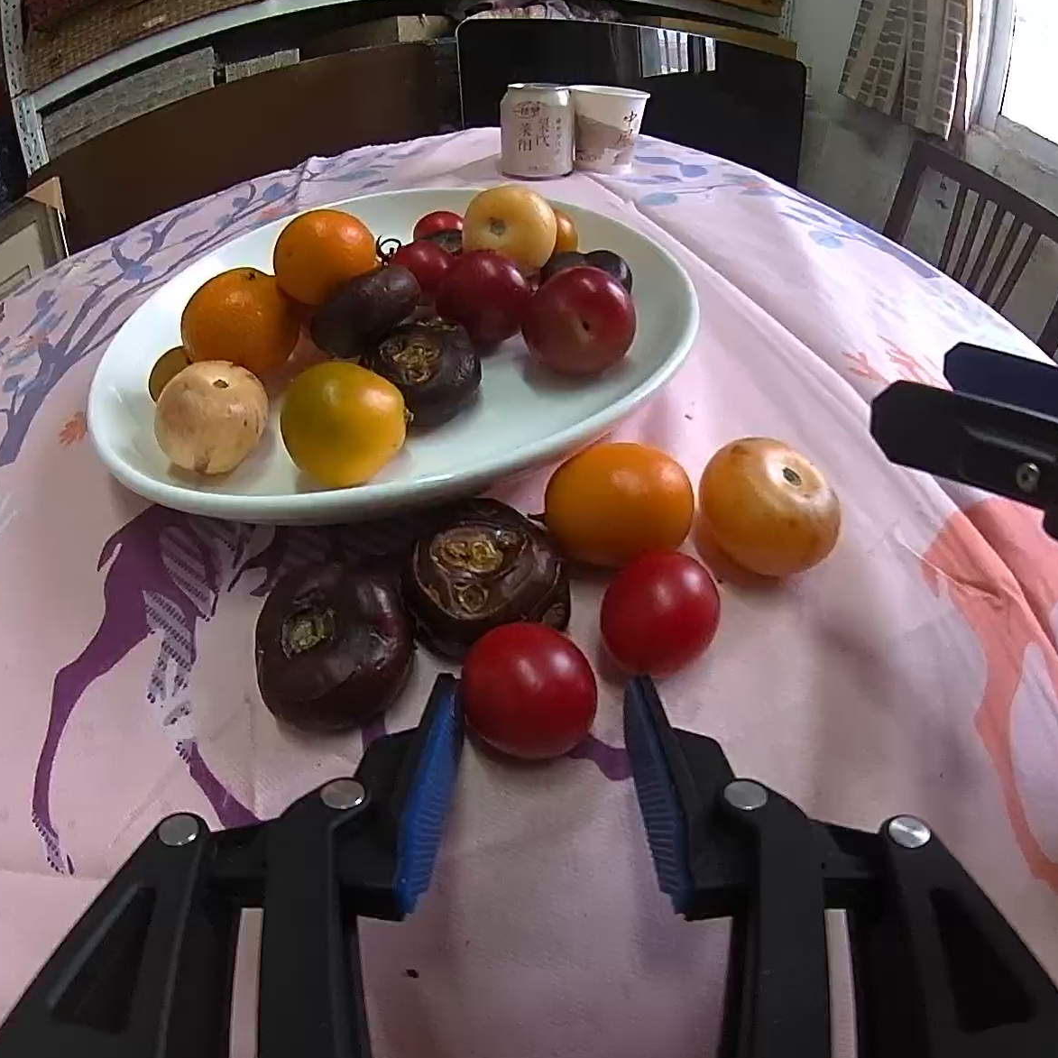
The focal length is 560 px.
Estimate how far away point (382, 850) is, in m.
0.07
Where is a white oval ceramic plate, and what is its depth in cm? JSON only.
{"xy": [641, 340], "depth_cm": 20.3}
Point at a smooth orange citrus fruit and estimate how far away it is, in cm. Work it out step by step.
Position in the image: (619, 502)
Endpoints: (549, 528), (689, 477)
Size in the image = sqrt((689 - 549)^2 + (528 - 477)^2) = 149 px
True size ≈ 4.0 cm
Depth = focal length * true size / size in the image = 560 * 4.0 / 149 = 15.0 cm
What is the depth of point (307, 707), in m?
0.12
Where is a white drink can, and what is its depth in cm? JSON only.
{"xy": [538, 130], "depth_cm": 37.0}
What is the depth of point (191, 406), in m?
0.14
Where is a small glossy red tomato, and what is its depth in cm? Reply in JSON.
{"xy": [529, 689], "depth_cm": 10.9}
